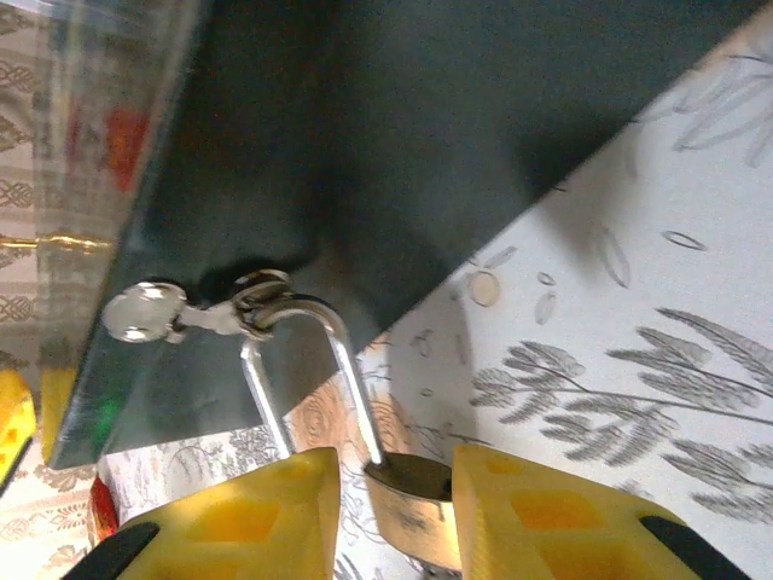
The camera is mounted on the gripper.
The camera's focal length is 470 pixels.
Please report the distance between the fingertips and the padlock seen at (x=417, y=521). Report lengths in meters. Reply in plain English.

The gap from the gripper tips to the padlock seen at (x=417, y=521) is around 0.033 meters.

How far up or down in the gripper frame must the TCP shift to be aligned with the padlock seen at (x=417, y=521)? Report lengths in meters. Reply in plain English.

The up/down offset of the padlock seen at (x=417, y=521) from the tool axis, in the end effector's frame, is 0.030 meters down.

